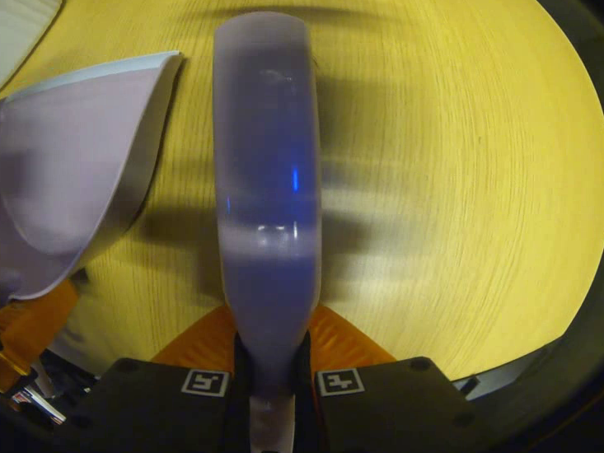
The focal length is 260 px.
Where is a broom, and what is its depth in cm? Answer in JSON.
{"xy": [267, 169], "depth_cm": 8.1}
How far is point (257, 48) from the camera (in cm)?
7.6
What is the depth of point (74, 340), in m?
0.181
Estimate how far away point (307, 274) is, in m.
0.088
